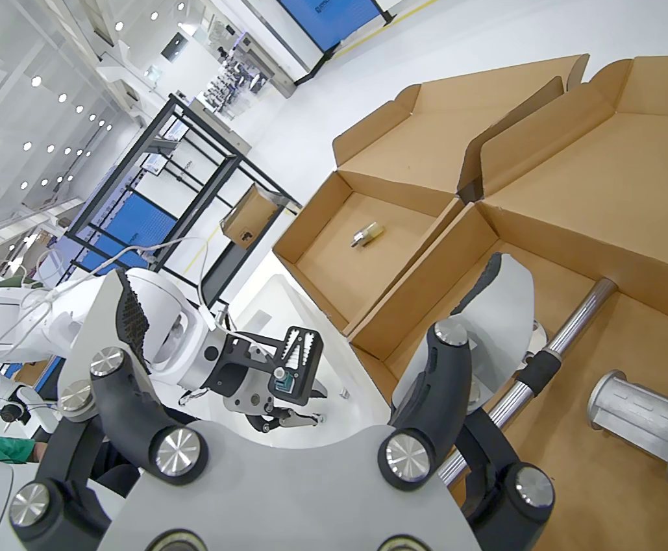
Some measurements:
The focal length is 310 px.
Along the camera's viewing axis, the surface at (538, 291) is 32 centimeters out.
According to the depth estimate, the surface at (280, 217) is 149 centimeters from the camera.
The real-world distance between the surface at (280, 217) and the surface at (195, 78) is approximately 430 centimeters.
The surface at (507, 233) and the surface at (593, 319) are 12 centimeters apart.
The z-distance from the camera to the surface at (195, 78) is 424 centimeters.
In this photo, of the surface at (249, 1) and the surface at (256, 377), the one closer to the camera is the surface at (256, 377).
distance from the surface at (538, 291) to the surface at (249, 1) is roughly 404 centimeters
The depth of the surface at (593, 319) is 28 centimeters.
